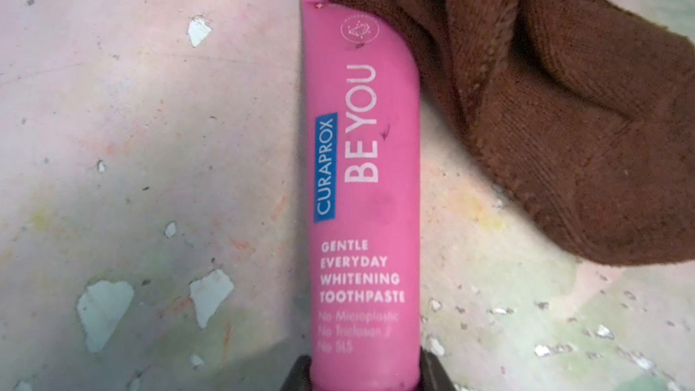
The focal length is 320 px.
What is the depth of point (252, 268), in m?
0.104
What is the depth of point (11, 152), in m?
0.114
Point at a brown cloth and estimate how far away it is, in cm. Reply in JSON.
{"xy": [567, 89], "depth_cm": 10.7}
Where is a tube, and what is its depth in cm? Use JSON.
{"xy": [360, 69], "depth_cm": 10.5}
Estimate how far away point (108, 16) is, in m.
0.128
